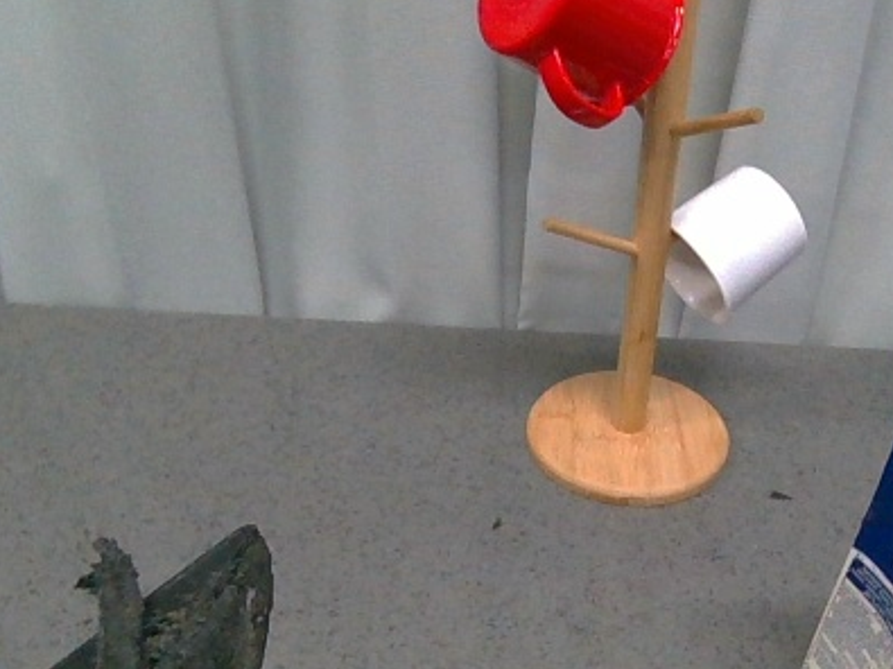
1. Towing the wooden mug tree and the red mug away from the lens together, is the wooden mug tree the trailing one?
No.
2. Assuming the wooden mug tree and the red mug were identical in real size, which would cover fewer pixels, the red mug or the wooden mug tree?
The wooden mug tree.
